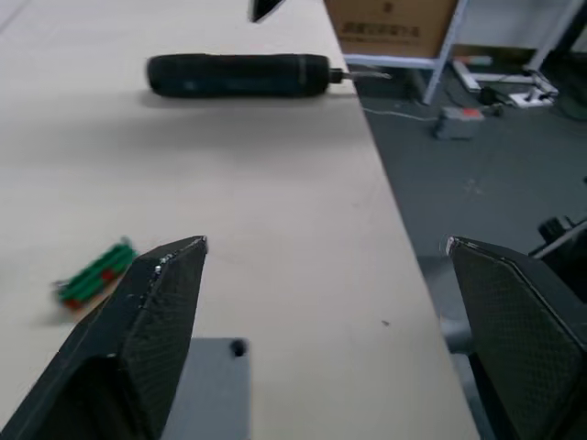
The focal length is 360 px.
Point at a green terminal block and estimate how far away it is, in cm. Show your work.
Pixel: (103, 270)
Opposite edges: (90, 265), (106, 286)
Size in pixels = √((106 − 90)² + (286 − 265)²) = 26 px
Real size ≈ 1.5 cm
Distance = focal length × real size ÷ size in pixels = 360 × 1.5 ÷ 26 = 20.8 cm
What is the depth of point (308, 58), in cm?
34.4
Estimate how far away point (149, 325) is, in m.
0.063
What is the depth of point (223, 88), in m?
0.332
